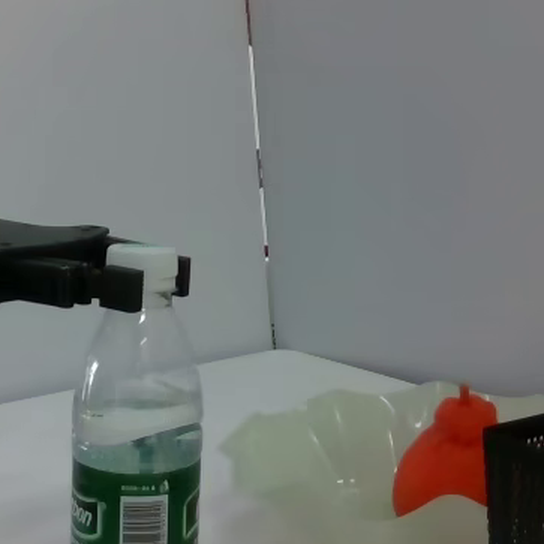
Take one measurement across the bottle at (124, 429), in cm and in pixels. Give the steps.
True size ~ 5.6 cm
Endpoints: (73, 428), (201, 431)
Apparent size = sqrt((201 - 73)**2 + (431 - 428)**2) = 128 px
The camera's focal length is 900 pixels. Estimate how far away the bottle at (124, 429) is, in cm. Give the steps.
Depth = focal length * true size / apparent size = 900 * 5.6 / 128 = 39.4 cm
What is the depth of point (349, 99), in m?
0.897
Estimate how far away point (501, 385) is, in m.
0.780
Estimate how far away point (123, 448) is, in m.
0.385
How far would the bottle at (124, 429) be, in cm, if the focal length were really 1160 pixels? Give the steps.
Depth = focal length * true size / apparent size = 1160 * 5.6 / 128 = 50.8 cm
